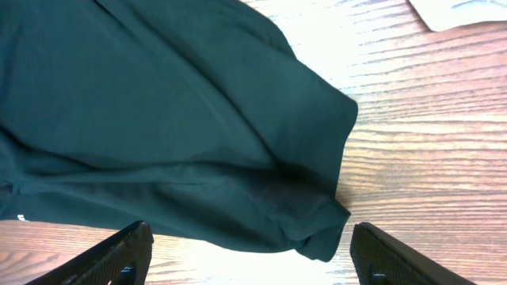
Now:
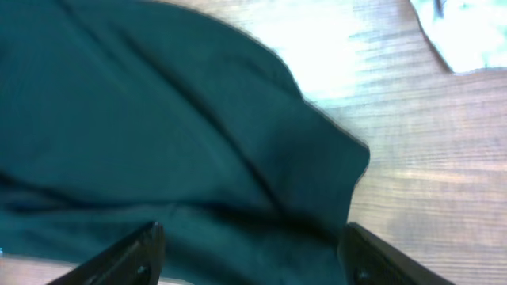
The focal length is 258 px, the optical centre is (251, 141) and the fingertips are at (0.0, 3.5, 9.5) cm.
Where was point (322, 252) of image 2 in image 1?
[318, 199]
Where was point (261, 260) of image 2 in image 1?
[262, 207]
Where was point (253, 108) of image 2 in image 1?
[252, 71]
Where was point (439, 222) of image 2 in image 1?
[422, 171]
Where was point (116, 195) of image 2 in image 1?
[128, 159]
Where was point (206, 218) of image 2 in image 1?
[211, 175]
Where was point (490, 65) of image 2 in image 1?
[465, 22]
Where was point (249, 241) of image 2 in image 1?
[250, 193]
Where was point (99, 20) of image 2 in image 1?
out of view
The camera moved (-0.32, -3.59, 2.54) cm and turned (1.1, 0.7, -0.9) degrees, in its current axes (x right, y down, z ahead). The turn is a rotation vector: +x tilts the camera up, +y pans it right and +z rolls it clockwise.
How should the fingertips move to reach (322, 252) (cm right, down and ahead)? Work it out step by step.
Match in image 1: (318, 199)
Lens distortion: small
Corrected for the turn = (318, 199) rotated by (-1.1, -0.7, 0.9) degrees = (314, 205)
Shift in y = 205 - 252 = -47 px
Pixels from centre = 205 - 141 = 64 px
Depth = (focal length · move down - pixels from centre · move ahead) / shift = (258 · (-3.59) - 64 · 2.54) / (-47) = (-926.22 - 162.56) / (-47) = -1088.78 / (-47) = 23.2 cm
Right of the camera ≈ 6.5 cm
Down from the camera ≈ 10.1 cm
Offset = (right, down, depth) - fingertips = (6.5, 10.1, 23.2) - (0.0, 3.5, 9.5) = (6.5, 6.6, 13.7) cm
Is that point where the fingertips would close? no
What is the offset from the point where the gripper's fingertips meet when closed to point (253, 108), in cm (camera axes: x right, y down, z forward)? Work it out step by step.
Match in image 1: (252, 71)
Lens distortion: small
Corrected for the turn = (252, 71) rotated by (-1.1, -0.7, 0.9) degrees = (250, 76)
Shift in y = 76 - 108 = -32 px
Pixels from centre = 76 - 141 = -65 px
Depth = (focal length · move down - pixels from centre · move ahead) / shift = (258 · (-3.59) - (-65) · 2.54) / (-32) = (-926.22 - (-165.1)) / (-32) = -761.12 / (-32) = 23.8 cm
Right of the camera = (x - centre x) · depth / focal length = (253 - 251) · 23.8 / 258 = 0.2 cm
Down from the camera = (y - centre y) · depth / focal length = (108 - 141) · 23.8 / 258 = -3.0 cm
Offset = (right, down, depth) - fingertips = (0.2, -3.0, 23.8) - (0.0, 3.5, 9.5) = (0.2, -6.5, 14.3) cm
Is that point where the fingertips would close? no
